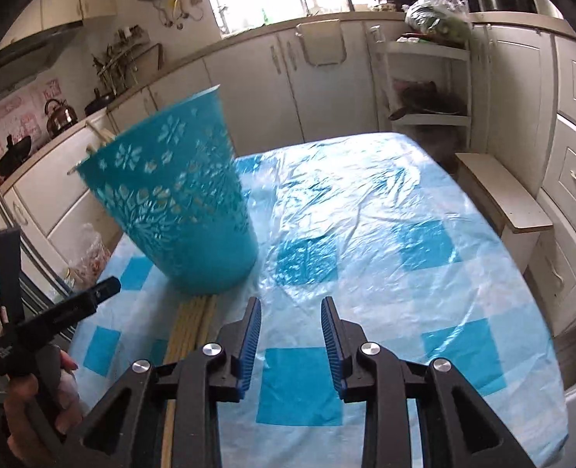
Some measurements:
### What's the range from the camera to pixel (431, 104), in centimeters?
~71.9 cm

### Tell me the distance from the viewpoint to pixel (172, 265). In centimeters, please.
~17.8 cm

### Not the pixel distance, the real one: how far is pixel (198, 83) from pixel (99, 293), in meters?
~1.147 m

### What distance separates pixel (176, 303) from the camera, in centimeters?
~21.1 cm

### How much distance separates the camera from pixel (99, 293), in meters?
~0.160 m

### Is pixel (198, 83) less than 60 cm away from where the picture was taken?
no

